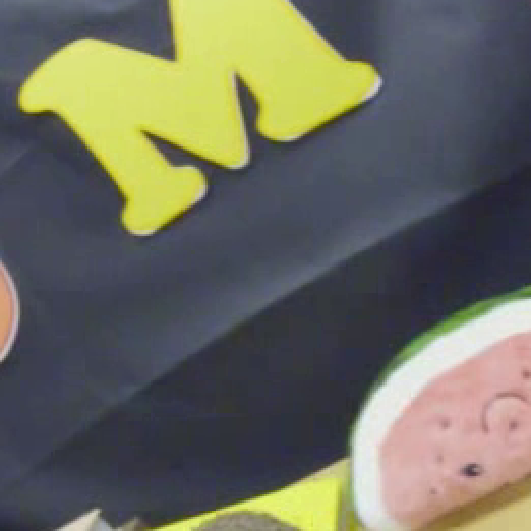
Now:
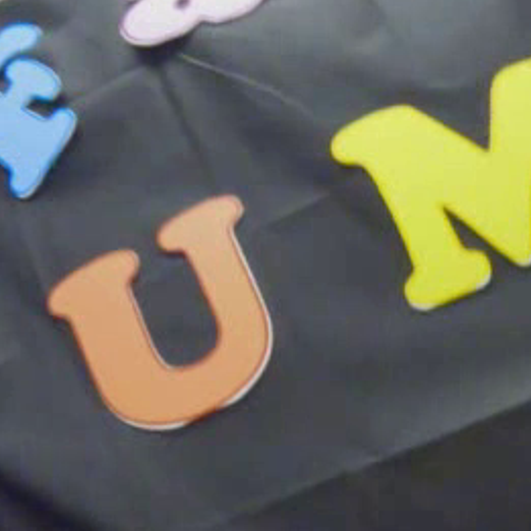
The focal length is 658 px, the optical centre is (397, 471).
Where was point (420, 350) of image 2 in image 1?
[154, 275]
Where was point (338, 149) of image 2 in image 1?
[26, 99]
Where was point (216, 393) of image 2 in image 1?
out of view
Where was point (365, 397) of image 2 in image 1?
[108, 335]
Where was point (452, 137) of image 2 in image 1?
[137, 56]
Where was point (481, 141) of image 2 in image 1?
[167, 53]
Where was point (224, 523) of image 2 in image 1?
[28, 473]
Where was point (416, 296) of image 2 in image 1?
[135, 224]
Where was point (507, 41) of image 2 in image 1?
out of view
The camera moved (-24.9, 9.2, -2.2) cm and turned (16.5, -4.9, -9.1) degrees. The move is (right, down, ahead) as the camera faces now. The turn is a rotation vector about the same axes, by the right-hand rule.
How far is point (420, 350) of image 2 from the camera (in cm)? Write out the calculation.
Same point in image 1: (154, 275)
Lens distortion: too large to triangulate
Estimated depth ≈ 84.8 cm
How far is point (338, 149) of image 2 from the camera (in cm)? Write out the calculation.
Same point in image 1: (26, 99)
Lens distortion: too large to triangulate
Estimated depth ≈ 77.5 cm
